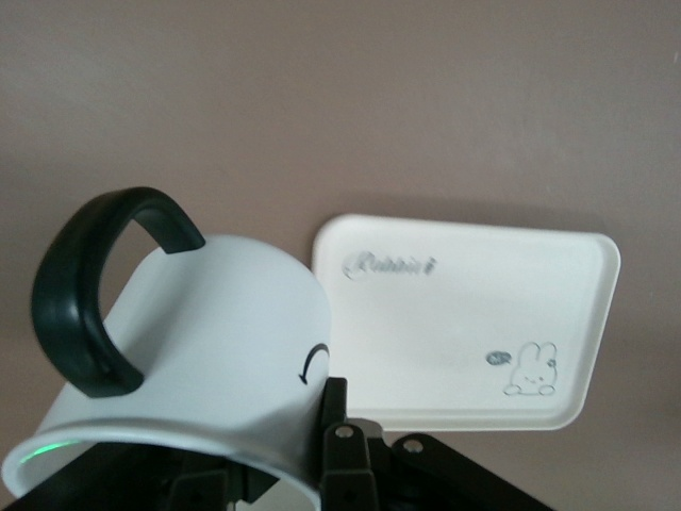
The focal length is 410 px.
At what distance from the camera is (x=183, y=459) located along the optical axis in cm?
10.5

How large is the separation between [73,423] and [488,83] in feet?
1.26

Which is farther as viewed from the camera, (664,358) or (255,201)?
(664,358)

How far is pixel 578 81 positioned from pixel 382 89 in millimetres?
183

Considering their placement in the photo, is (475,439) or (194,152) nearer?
(194,152)

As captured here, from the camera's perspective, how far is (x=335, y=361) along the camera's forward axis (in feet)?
1.34

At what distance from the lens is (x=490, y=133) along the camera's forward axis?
37.7 centimetres

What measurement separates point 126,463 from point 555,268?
0.41 m

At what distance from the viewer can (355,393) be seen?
0.42 m

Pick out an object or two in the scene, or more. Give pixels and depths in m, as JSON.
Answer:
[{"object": "cup", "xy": [203, 352], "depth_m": 0.123}, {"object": "tray", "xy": [468, 320], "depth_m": 0.418}]

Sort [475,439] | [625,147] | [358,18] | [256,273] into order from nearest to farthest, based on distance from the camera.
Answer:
[256,273], [358,18], [625,147], [475,439]

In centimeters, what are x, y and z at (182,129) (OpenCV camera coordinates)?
(-13.6, -11.0, 34.5)

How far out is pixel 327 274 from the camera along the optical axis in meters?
0.39

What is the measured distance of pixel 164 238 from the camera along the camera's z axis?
14.6 cm

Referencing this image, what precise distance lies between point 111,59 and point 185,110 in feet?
0.22

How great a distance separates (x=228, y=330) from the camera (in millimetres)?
131

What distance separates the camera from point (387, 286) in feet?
1.30

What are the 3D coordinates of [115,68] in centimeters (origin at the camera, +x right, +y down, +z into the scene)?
(-18.3, -15.3, 32.7)
